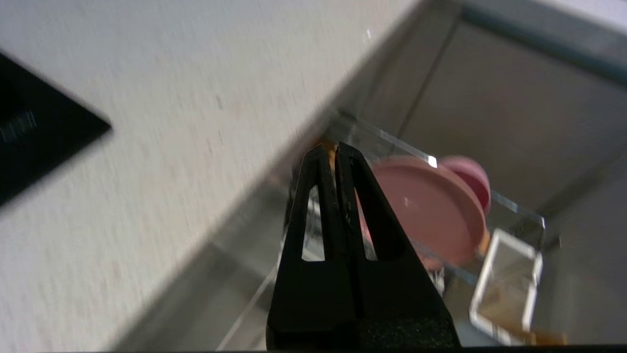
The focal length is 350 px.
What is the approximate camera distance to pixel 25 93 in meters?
0.262

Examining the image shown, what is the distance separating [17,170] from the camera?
0.725 ft

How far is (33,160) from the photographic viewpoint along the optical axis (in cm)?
22.5

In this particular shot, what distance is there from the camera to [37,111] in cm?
25.1

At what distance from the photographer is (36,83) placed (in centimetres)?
26.8

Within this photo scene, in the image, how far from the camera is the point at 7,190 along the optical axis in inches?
8.30

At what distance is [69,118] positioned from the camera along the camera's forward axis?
0.247 metres

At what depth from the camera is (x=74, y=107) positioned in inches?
10.04

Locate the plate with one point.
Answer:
(430, 208)
